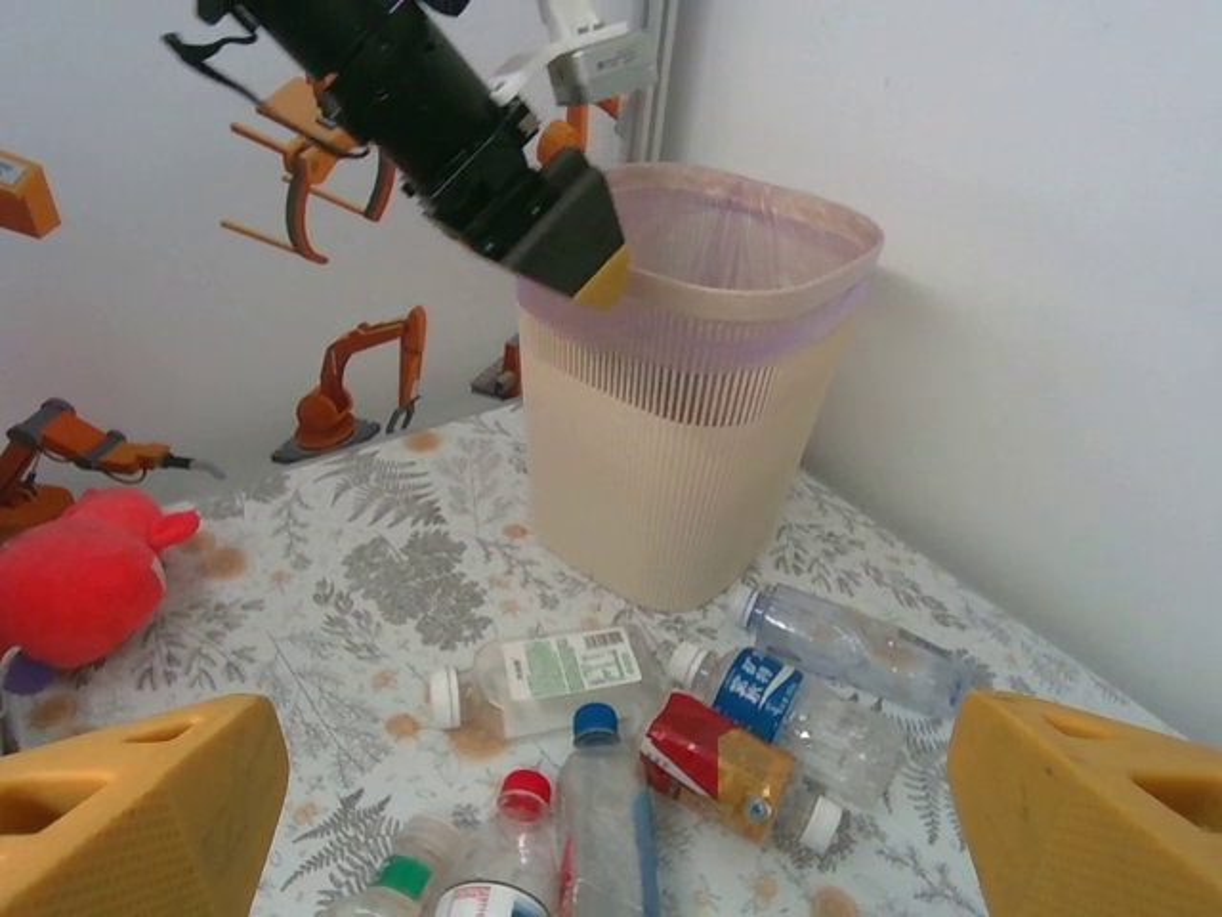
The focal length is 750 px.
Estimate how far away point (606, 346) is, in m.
0.497
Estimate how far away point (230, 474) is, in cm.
80.4
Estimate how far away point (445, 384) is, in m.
0.916
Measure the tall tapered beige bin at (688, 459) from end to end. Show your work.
Physical span: about 37.2 cm
Edges: (583, 573), (735, 177)
Span in pixels = sqrt((735 - 583)^2 + (573 - 177)^2) = 424 px
